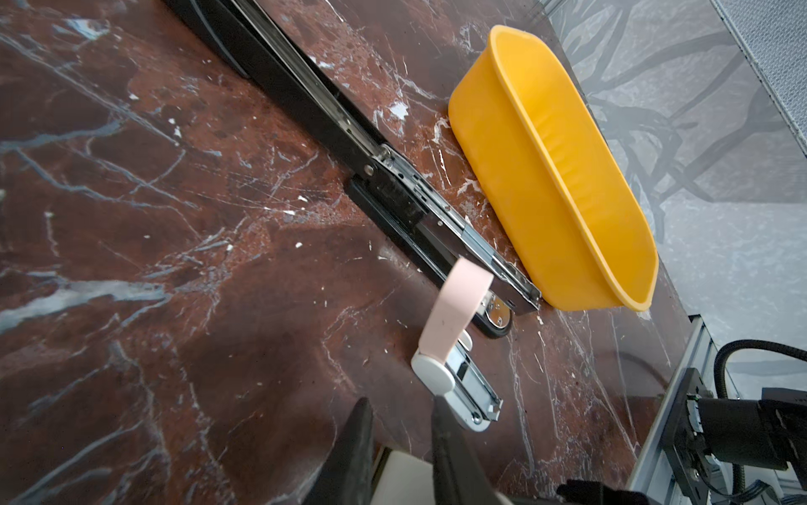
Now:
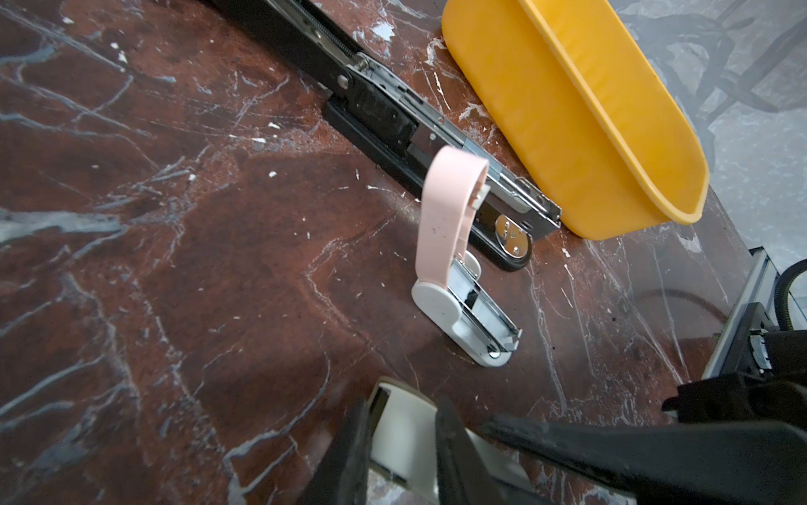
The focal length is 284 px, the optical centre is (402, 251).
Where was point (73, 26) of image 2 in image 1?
[137, 102]
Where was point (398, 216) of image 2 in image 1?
[402, 285]
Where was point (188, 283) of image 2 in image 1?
[220, 350]
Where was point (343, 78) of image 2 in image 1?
[369, 167]
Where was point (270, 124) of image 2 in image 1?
[299, 197]
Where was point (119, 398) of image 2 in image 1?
[152, 464]
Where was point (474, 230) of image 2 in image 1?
hidden
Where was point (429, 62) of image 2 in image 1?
[435, 140]
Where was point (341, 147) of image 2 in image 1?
[358, 220]
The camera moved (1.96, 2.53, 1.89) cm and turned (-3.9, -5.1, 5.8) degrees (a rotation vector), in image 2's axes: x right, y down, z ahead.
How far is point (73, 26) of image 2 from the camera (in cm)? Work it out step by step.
Match in image 1: (137, 102)
Lens distortion: small, but non-square pixels can throw off triangulation
Depth ≈ 11.4 cm
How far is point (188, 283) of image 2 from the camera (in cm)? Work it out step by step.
Match in image 1: (220, 350)
Lens distortion: small
Without the rotation = (220, 350) rotated by (3.9, 5.1, -5.8) degrees = (266, 340)
Disparity in x = 266 − 188 = 78 px
Pixels from centre = 266 − 402 = -136 px
Depth = (focal length × move right − pixels from centre × move ahead) ÷ disparity = (284 × 1.96 − (-136) × 1.89) ÷ 78 = (556.64 − (-257.04)) ÷ 78 = 813.68 ÷ 78 = 10.4 cm
